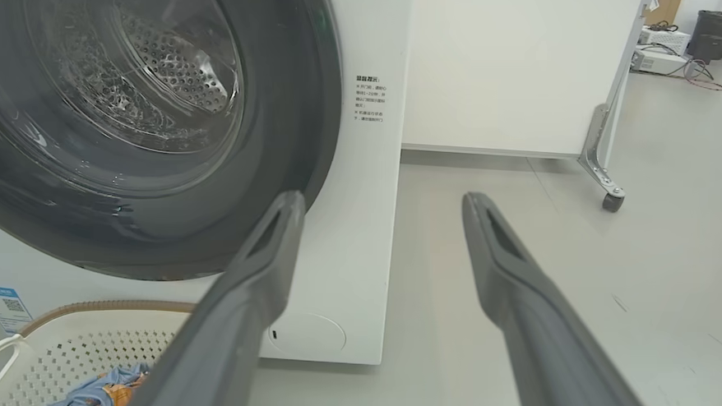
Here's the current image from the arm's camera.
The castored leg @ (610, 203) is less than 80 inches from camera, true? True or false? True.
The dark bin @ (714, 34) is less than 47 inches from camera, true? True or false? False.
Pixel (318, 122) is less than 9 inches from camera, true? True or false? False.
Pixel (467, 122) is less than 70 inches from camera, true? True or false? True.
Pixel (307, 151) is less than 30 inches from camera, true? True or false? True.
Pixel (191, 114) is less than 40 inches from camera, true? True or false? True.
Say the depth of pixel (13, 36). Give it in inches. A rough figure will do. I'd estimate 15 inches.
